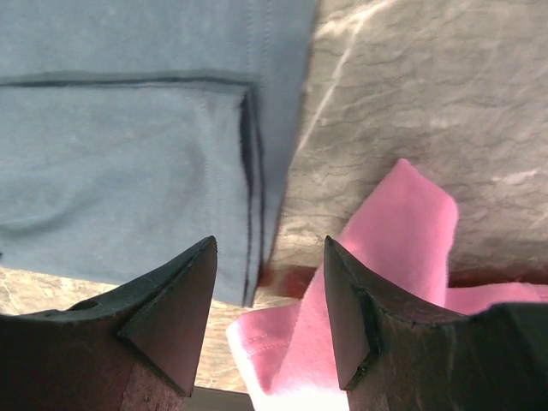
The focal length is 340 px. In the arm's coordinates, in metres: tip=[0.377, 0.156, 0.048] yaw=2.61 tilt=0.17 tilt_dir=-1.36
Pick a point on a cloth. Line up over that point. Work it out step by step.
Cloth: pixel (400, 233)
Where the gripper would land: (278, 197)
Offset right in the image ≈ 0.054 m
Offset up in the image ≈ 0.012 m (as if seen from straight overhead; perspective puts the point's pixel below the landing spot)
Image right, in the arm's axes = (cos(yaw), sin(yaw)) = (cos(2.61), sin(2.61)) = (-0.862, 0.507)
Image up, in the arm's axes = (-sin(yaw), cos(yaw)) = (-0.507, -0.862)
Move = offset right × image right + offset up × image up = 0.054 × (-0.862, 0.507) + 0.012 × (-0.507, -0.862) = (-0.053, 0.017) m
New position = tip + move = (0.377, 0.156) + (-0.053, 0.017) = (0.324, 0.173) m
Length of the move = √((-0.053)² + 0.017²) = 0.056 m
Lined up already (within 0.02 m)? 0.056 ≥ 0.02, so no
